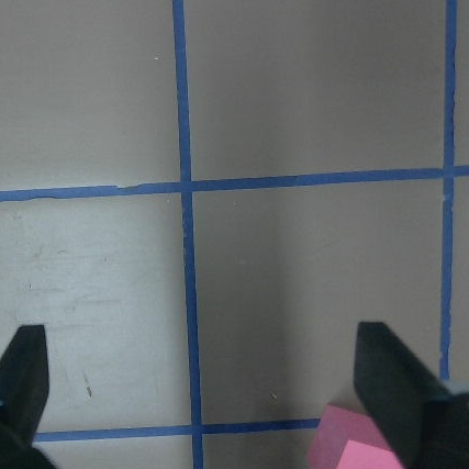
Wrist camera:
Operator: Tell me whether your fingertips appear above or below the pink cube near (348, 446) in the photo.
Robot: above
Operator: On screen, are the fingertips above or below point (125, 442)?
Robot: above
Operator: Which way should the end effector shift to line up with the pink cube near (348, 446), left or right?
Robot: right
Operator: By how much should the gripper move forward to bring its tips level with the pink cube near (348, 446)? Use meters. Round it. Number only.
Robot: 0.24
